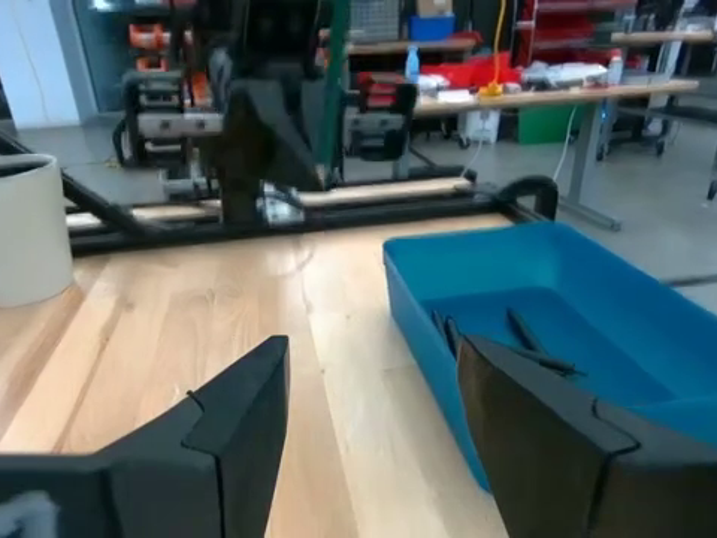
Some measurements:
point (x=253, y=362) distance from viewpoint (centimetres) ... 8.7
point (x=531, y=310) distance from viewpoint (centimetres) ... 46.0
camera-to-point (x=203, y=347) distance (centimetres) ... 41.6
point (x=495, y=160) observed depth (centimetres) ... 397.6
